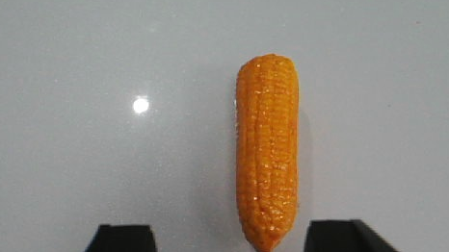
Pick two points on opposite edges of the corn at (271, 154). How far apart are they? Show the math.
Real size ≈ 3.7 cm
Edges: (237, 154), (296, 154)
Size in pixels = 296 - 237 = 59 px
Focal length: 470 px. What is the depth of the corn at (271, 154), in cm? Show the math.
Depth = focal length · real size / size in pixels = 470 · 3.7 / 59 = 29.5 cm
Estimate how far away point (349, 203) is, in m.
0.321
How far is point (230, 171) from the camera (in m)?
0.336
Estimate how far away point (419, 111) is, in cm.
35.1
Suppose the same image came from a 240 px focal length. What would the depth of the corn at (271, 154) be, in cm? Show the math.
Depth = focal length · real size / size in pixels = 240 · 3.7 / 59 = 15.1 cm
